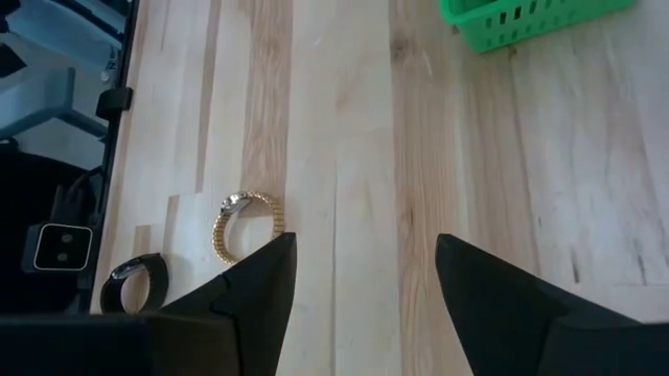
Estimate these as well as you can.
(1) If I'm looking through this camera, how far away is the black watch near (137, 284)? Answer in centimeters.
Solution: 31.7 cm
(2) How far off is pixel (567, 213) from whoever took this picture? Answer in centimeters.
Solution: 18.0 cm
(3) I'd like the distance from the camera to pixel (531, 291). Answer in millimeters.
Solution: 67 mm
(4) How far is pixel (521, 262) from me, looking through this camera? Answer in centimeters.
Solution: 18.5 cm
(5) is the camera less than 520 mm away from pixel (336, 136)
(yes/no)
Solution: yes
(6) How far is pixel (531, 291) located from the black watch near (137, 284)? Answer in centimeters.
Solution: 34.3 cm
